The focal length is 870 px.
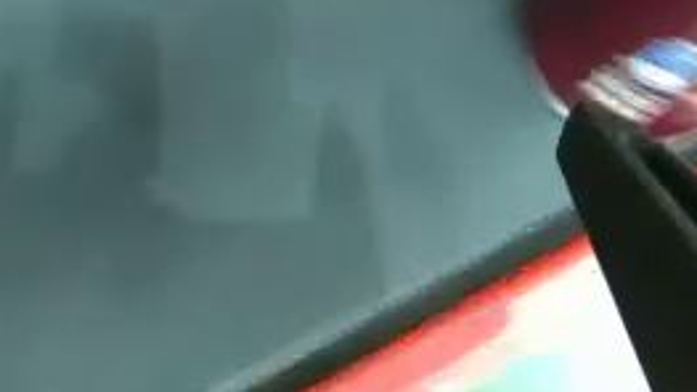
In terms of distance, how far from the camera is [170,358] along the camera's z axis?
0.721 feet

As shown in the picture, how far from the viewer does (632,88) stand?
0.241m

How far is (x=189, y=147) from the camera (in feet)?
0.778

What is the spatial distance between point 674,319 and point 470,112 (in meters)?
0.151

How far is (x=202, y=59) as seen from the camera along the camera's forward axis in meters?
0.245

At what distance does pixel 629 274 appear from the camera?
123 millimetres

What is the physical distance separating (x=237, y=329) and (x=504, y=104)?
0.331ft

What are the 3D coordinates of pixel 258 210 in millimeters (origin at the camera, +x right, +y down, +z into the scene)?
(-24, 4, 236)

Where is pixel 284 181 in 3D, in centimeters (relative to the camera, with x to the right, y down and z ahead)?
(-1.7, -0.4, 24.0)

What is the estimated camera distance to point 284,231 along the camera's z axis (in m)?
0.236

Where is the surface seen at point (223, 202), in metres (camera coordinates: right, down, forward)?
(-0.033, 0.002, 0.235)

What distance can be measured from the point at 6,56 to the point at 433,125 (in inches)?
4.83

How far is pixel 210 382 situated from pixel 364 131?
8.2 cm

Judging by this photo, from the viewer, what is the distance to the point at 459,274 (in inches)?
9.59

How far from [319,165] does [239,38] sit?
0.044m

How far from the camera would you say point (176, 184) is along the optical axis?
233mm

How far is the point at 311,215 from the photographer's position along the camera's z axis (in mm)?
239

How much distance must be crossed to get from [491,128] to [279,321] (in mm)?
83
